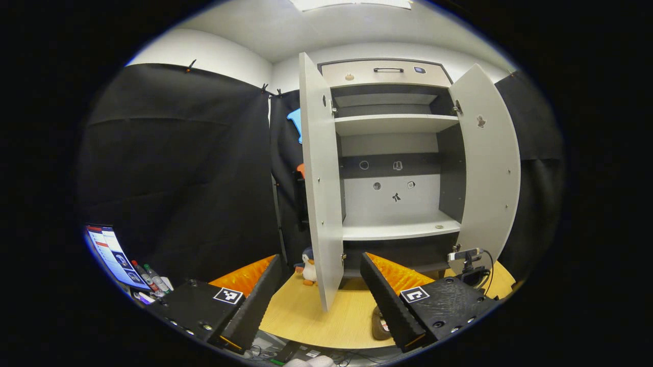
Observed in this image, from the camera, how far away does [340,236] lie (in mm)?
482

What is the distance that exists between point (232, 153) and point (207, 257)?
0.635 metres

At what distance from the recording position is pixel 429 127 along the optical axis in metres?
0.521

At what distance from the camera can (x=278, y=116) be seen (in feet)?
3.404

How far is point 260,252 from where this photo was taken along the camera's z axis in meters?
0.925

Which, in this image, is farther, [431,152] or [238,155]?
[238,155]

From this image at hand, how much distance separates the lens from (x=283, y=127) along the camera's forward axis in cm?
105.6

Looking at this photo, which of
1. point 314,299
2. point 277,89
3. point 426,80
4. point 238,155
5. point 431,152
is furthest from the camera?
point 277,89

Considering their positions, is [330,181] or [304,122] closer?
[304,122]

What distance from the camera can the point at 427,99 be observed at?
51.0cm

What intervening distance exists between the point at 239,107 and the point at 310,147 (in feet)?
2.724

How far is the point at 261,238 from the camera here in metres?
0.945

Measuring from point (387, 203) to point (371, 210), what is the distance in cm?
8.3

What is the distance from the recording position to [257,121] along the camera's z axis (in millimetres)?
926

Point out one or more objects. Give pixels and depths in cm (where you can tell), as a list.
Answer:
- cabinet (393, 152): 68.6 cm
- floor (316, 316)
- screen (112, 254)
- penguin toy (307, 267): 69.4 cm

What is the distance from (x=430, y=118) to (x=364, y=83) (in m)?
0.257

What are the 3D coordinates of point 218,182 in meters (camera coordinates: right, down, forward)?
(-0.540, -0.018, 0.695)

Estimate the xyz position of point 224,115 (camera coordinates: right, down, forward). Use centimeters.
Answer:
(-55.2, -42.9, 68.5)
